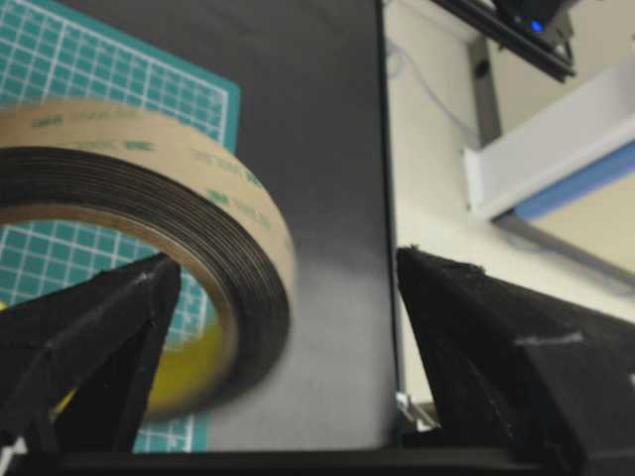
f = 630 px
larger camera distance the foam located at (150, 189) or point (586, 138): point (586, 138)
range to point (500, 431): 5 inches
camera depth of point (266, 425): 13 inches
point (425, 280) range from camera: 5 inches
